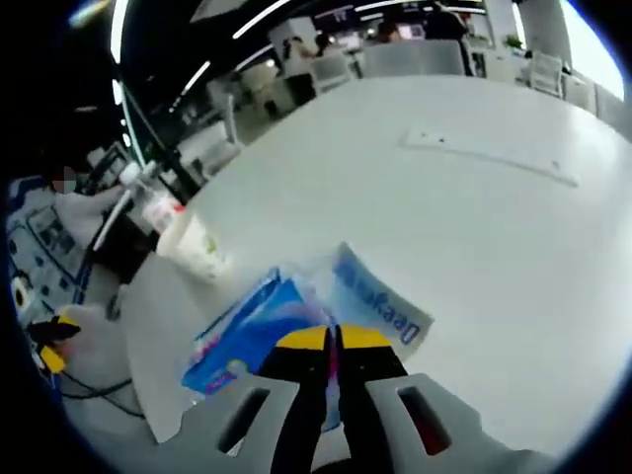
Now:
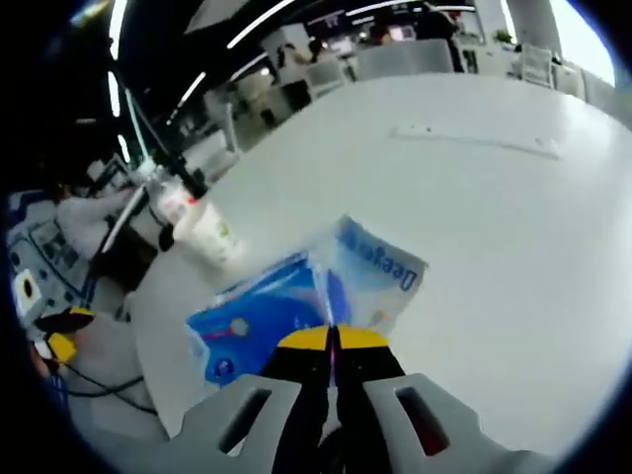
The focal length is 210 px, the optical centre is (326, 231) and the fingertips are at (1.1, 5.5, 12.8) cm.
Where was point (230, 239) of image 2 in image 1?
[218, 256]
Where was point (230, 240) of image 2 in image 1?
[218, 257]
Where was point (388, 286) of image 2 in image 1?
[388, 332]
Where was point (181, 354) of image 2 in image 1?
[170, 366]
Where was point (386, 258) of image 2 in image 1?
[388, 306]
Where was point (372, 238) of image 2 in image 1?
[374, 280]
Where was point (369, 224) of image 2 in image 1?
[370, 259]
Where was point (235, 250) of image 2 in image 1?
[224, 264]
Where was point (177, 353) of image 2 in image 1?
[166, 364]
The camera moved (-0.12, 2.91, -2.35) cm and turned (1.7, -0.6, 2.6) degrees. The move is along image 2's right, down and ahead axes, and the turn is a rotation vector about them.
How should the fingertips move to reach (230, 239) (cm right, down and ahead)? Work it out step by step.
Same point in image 1: (218, 256)
Lens distortion: small
Corrected for the turn = (218, 256) rotated by (-1.7, 0.6, -2.6) degrees = (222, 267)
Shift in y = 267 - 239 = 28 px
Pixels from centre = 267 - 231 = 36 px
Depth = (focal length * move down - pixels from centre * move ahead) / shift = (210 * 2.91 - 36 * (-2.35)) / 28 = (611.1 - (-84.6)) / 28 = 695.7 / 28 = 24.8 cm
Right of the camera ≈ -12.2 cm
Down from the camera ≈ 1.0 cm
Offset = (right, down, depth) - fingertips = (-12.2, 1.0, 24.8) - (1.1, 5.5, 12.8) = (-13.3, -4.5, 12.0) cm
Is that point where the fingertips would close? no
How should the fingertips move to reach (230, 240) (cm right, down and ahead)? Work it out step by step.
Same point in image 1: (218, 257)
Lens distortion: small
Corrected for the turn = (218, 257) rotated by (-1.7, 0.6, -2.6) degrees = (222, 268)
Shift in y = 268 - 240 = 28 px
Pixels from centre = 268 - 231 = 37 px
Depth = (focal length * move down - pixels from centre * move ahead) / shift = (210 * 2.91 - 37 * (-2.35)) / 28 = (611.1 - (-86.95)) / 28 = 698.05 / 28 = 24.9 cm
Right of the camera ≈ -12.2 cm
Down from the camera ≈ 1.1 cm
Offset = (right, down, depth) - fingertips = (-12.2, 1.1, 24.9) - (1.1, 5.5, 12.8) = (-13.3, -4.4, 12.1) cm
Is that point where the fingertips would close? no
